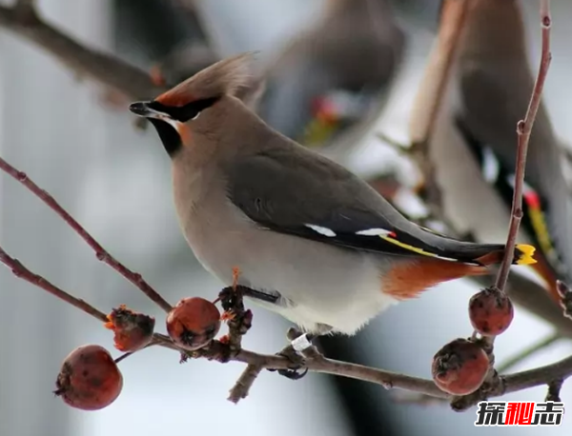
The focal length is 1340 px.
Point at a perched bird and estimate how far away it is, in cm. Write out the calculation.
Pixel: (293, 213)
Opposite edges: (130, 108), (418, 293)
Size in the image = √((418 - 130)² + (293 - 108)²) = 342 px
Physical size ≈ 14.7 cm
Distance = focal length · physical size / size in the image = 1340 · 14.7 / 342 = 57.6 cm
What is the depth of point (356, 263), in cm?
57.4
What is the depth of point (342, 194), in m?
0.57
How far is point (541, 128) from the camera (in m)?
0.76
